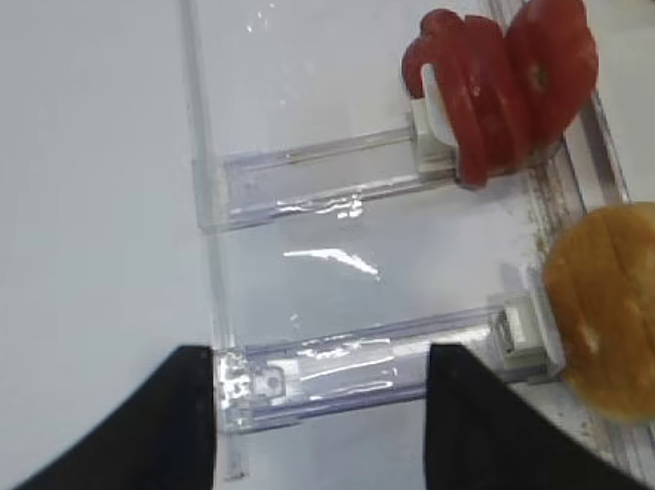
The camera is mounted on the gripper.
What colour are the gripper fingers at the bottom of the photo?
Black
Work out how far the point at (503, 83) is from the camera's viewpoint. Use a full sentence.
In this image, the depth of the point at (503, 83) is roughly 317 mm.
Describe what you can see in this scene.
Clear plastic rails or dividers lie across a pale, glossy surface, with small white pieces at their right ends. Some red, rounded items sit at the upper right, and a round orange-brown item is at the right edge. Two dark, blurry gripper fingers show at the bottom.
